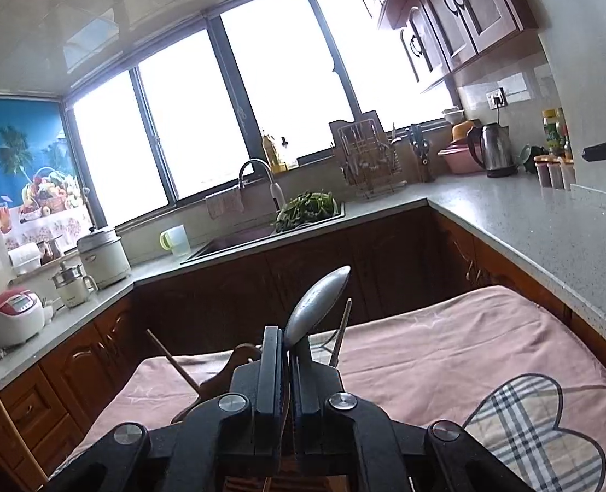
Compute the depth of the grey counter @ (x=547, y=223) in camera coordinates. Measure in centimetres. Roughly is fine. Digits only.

61

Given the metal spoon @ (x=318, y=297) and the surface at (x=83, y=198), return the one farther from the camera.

surface at (x=83, y=198)

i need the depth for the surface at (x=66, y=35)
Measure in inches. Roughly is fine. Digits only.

51

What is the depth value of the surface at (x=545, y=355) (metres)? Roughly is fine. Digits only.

0.34

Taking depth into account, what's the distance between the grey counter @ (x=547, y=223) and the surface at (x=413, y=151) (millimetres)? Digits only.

1075

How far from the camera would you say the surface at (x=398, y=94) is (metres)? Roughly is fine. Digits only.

1.86

